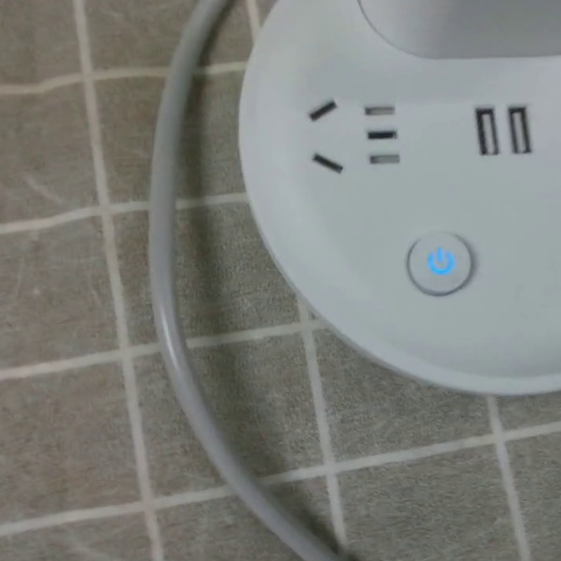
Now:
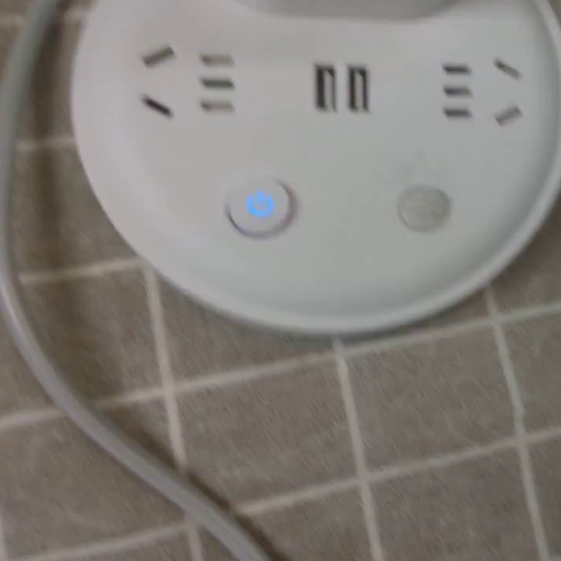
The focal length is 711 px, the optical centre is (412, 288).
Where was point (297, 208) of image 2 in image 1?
[476, 263]
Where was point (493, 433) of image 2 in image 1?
out of view
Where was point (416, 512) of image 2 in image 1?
out of view
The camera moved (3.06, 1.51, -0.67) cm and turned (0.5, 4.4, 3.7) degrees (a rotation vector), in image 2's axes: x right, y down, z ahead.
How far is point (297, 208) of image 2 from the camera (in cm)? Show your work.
In image 1: (476, 263)
Lens distortion: small
Corrected for the turn = (476, 263) rotated by (-0.5, -4.4, -3.7) degrees = (420, 267)
Shift in x = 420 - 297 = 123 px
Pixels from centre = 420 - 412 = 8 px
Depth = (focal length * move right - pixels from centre * move ahead) / shift = (711 * 3.06 - 8 * (-0.67)) / 123 = (2175.66 - (-5.36)) / 123 = 2181.02 / 123 = 17.7 cm
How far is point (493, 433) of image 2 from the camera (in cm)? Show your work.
In image 1: out of view, so can't triangulate
Depth by eye: about 21.0 cm
